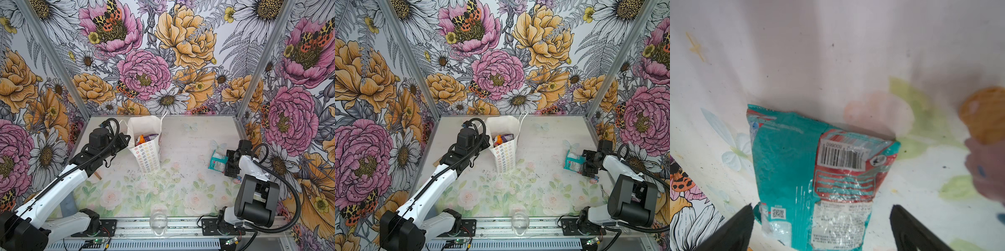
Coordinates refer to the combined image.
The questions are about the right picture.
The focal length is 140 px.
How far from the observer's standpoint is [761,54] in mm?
107

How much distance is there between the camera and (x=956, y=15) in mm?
72

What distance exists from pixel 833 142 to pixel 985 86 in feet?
0.28

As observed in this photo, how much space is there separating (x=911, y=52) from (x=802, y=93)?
76mm

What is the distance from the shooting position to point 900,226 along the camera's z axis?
8.3 centimetres

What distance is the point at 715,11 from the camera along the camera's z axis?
0.10 meters

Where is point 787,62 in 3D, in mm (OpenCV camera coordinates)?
(-38, -44, 104)

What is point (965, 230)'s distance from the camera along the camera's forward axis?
0.13 meters

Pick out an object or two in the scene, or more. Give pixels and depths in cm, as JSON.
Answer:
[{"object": "teal packet", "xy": [813, 173], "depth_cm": 10.0}]

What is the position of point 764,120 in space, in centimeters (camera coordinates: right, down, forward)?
(-6.4, -0.4, 11.6)

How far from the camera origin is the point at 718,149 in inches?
7.97

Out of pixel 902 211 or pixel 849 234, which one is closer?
pixel 902 211

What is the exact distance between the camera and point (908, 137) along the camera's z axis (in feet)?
0.34

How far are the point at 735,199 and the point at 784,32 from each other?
1.150ft

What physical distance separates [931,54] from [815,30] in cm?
6.6

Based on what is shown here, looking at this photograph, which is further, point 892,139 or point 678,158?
point 678,158

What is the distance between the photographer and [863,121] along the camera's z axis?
110 mm
